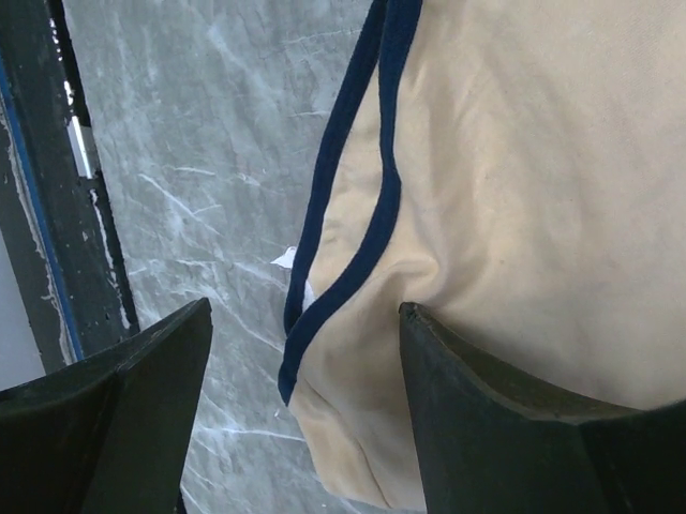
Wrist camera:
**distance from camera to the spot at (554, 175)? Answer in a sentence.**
The distance between the lens and the spot at (554, 175) is 11.1 centimetres.

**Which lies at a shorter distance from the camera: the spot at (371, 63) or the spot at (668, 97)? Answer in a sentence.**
Of the spot at (371, 63) and the spot at (668, 97), nearest the camera position is the spot at (668, 97).

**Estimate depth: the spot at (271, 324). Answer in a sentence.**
Seen from the camera, the spot at (271, 324) lies at a depth of 19.0 centimetres.

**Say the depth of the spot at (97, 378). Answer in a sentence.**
From the look of it, the spot at (97, 378) is 8.2 centimetres from the camera.

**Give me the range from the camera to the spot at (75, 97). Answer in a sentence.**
In this image, the depth of the spot at (75, 97) is roughly 22.0 centimetres.

